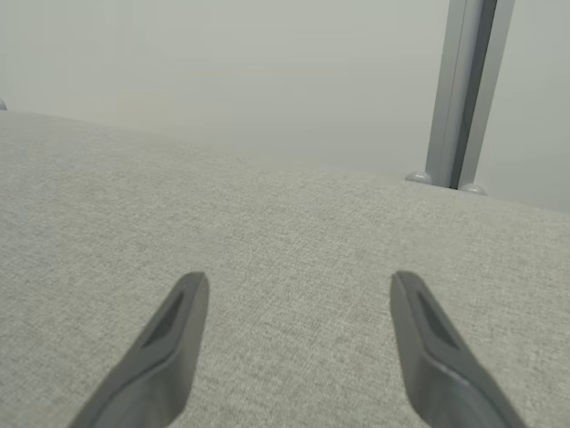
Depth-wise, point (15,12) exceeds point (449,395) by 85.2 centimetres.
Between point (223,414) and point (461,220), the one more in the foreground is point (223,414).
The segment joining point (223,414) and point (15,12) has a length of 105.8 centimetres.
